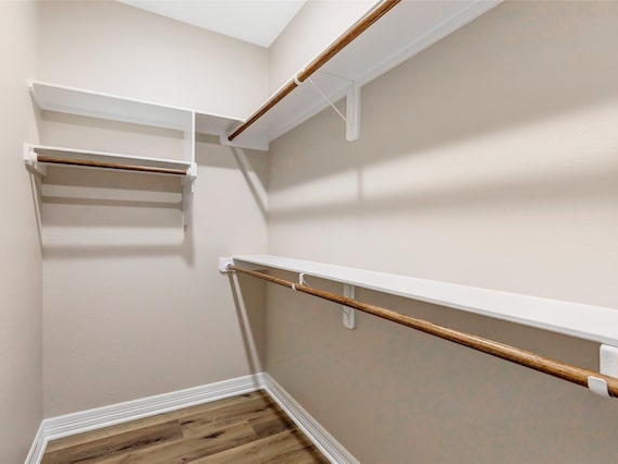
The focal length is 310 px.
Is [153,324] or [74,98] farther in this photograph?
[153,324]

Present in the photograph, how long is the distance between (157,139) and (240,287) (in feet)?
3.70

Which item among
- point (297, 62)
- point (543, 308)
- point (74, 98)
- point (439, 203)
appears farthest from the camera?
point (297, 62)

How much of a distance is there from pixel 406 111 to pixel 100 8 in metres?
1.86

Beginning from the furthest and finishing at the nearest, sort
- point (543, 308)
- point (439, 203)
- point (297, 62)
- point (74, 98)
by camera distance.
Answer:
1. point (297, 62)
2. point (74, 98)
3. point (439, 203)
4. point (543, 308)

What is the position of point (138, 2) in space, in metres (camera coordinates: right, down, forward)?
(-1.02, -1.37, 1.78)

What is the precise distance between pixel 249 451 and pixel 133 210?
4.95 feet

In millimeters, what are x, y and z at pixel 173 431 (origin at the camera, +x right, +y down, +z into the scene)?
(-783, 1151, 1726)

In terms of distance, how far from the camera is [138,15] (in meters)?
1.82

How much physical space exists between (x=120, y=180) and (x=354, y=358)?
1.65m

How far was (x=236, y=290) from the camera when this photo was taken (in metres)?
2.18

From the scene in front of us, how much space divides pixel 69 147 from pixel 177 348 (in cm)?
136

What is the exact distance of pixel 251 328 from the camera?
7.37ft

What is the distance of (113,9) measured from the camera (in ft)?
5.75

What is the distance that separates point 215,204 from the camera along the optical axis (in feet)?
6.87

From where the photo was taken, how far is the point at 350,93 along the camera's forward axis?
1431 millimetres

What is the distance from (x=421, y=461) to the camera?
3.66 ft

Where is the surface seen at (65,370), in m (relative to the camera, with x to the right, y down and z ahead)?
(-1.38, 0.79, 1.67)

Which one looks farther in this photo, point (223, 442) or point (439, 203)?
point (223, 442)

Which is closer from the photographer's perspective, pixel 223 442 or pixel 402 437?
pixel 402 437

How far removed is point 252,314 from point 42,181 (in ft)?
4.92

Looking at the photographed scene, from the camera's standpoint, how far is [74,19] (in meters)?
1.64

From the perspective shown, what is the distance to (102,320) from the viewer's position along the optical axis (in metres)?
1.76
